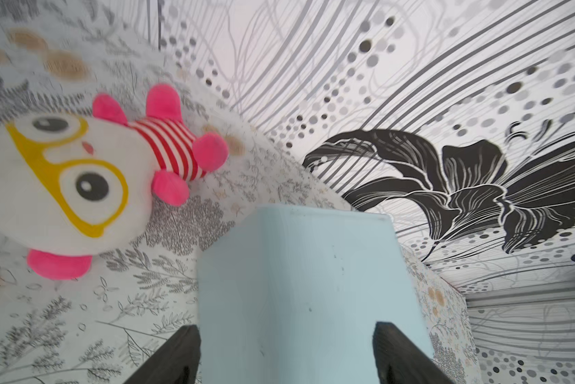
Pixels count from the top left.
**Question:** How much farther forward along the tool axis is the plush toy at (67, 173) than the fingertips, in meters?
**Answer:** About 0.102 meters.

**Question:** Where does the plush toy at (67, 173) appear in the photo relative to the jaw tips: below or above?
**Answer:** In the photo, the plush toy at (67, 173) is above the jaw tips.

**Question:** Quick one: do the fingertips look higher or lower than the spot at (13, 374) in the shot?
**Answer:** In the shot, the fingertips appear higher than the spot at (13, 374).

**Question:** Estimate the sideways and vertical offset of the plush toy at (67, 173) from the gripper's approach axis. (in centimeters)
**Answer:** Shift 16.2 centimeters to the left and 2.7 centimeters up.

